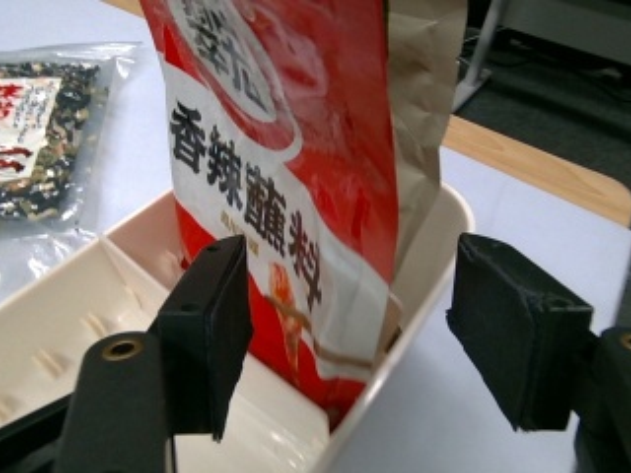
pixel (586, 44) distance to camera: 1.363 metres.
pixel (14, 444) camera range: 0.060 metres.
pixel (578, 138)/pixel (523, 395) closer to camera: Pixel (523, 395).
